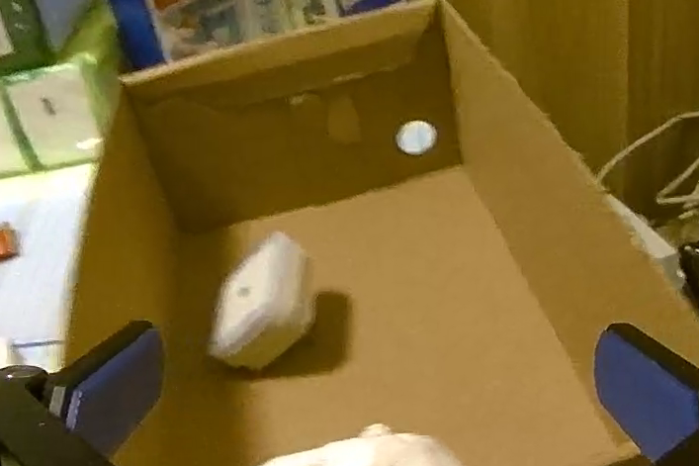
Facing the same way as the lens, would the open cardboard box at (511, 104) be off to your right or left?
Right
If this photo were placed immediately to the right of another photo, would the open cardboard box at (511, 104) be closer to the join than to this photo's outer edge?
No
